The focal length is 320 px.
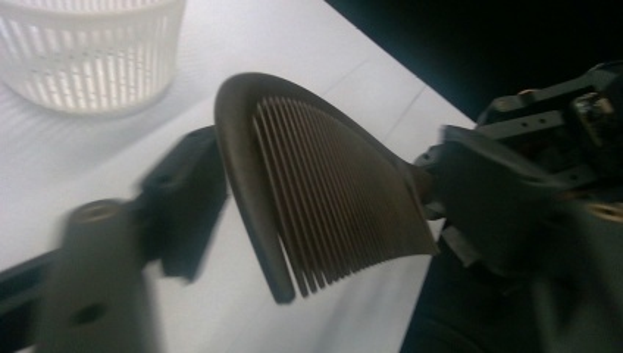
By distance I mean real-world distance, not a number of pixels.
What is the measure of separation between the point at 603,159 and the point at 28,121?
1.178 feet

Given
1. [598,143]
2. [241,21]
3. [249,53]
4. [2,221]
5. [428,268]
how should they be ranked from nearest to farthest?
1. [598,143]
2. [2,221]
3. [428,268]
4. [249,53]
5. [241,21]

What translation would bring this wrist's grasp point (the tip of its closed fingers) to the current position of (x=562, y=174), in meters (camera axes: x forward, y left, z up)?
(0.064, -0.131, -0.003)

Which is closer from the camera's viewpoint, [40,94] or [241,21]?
[40,94]

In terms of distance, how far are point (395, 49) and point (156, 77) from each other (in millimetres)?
495

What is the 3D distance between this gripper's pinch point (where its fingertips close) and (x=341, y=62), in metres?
0.37

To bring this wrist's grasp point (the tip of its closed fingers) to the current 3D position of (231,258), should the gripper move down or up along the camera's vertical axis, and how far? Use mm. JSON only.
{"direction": "down", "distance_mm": 65}

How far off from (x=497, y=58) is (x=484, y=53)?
0.081 ft

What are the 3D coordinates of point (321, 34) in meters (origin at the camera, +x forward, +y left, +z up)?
(0.455, -0.013, 0.203)

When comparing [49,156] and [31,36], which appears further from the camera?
[49,156]

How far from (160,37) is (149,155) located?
8.8 centimetres

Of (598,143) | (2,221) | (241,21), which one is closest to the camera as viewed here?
(598,143)

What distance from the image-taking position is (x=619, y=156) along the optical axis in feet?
0.54

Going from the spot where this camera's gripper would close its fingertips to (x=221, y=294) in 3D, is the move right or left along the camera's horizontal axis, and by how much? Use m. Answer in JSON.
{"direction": "left", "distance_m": 0.067}

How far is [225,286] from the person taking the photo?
22.3 centimetres

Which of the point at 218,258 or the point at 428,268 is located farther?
the point at 428,268

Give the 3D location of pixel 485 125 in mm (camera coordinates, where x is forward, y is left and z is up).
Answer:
(184, -101, 30)

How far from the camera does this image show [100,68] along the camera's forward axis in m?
0.21

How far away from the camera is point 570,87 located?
0.600 feet

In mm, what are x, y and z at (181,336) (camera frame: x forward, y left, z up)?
(196, 81, -99)

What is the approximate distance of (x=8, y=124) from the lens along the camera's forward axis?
0.22 metres

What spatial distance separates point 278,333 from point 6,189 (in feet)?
0.65

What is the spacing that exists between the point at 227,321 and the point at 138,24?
0.20 m

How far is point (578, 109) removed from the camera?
175 mm

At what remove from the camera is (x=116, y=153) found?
0.24 metres

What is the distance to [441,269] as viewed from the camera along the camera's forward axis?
31.5 cm

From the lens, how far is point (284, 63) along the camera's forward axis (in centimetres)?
38.3
